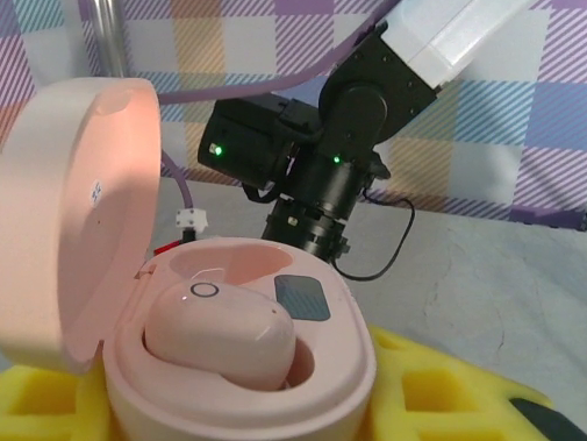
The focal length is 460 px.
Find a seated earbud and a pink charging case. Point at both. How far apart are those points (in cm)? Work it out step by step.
Seated earbud: pixel (222, 328), depth ≈ 5.9 cm
Pink charging case: pixel (49, 248), depth ≈ 4.7 cm
Offset in the image plane ≈ 2.1 cm
Depth offset = 5.9 − 4.7 = 1.2 cm
Straight-line distance = √(offset in the image plane² + depth offset²) = √(2.1² + 1.2²) = 2.4 cm
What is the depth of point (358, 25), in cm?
63.9
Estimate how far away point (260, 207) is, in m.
0.663
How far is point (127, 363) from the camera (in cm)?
5.8
